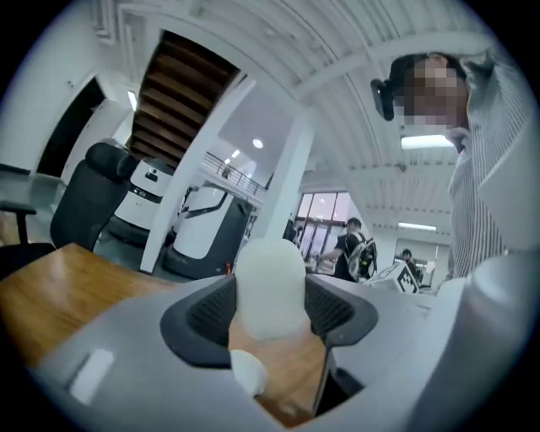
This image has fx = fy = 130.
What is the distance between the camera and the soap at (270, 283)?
The depth is 0.09 m.
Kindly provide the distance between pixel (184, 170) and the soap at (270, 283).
1.15 m
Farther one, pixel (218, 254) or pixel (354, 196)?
Probably pixel (354, 196).
